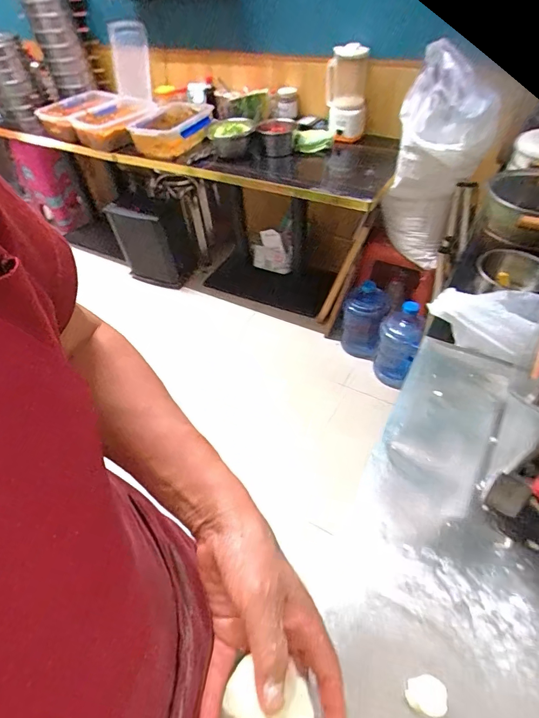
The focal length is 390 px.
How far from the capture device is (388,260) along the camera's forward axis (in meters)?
1.562

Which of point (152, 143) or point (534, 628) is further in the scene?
point (152, 143)

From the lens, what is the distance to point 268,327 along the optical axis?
6.863 feet

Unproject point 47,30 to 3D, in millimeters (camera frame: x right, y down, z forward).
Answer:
(-1164, -1725, 2071)

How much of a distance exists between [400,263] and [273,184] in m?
0.568

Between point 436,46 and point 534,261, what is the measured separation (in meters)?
0.793

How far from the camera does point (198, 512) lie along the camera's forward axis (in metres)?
0.325

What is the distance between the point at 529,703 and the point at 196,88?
97.32 inches

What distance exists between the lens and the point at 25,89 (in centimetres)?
210.8

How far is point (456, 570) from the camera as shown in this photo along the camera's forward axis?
20.65 inches

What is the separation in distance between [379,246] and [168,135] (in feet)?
3.455

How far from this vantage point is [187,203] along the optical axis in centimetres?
230.1

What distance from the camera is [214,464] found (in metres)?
0.345

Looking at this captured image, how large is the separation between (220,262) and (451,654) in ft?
7.259

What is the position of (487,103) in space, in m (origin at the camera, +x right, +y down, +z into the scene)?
(0.579, -0.678, 1.046)

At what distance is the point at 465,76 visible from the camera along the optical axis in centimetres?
103.8

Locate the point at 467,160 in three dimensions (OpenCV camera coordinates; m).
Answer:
(0.597, -0.598, 1.190)

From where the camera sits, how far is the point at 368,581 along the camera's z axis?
52.4cm

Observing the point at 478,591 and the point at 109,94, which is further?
the point at 109,94

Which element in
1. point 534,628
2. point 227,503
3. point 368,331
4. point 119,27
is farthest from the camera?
point 119,27

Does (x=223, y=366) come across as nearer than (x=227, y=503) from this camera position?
No

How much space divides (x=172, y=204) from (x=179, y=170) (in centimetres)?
82.9

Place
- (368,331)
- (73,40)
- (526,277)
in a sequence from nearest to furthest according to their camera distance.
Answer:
(526,277)
(368,331)
(73,40)
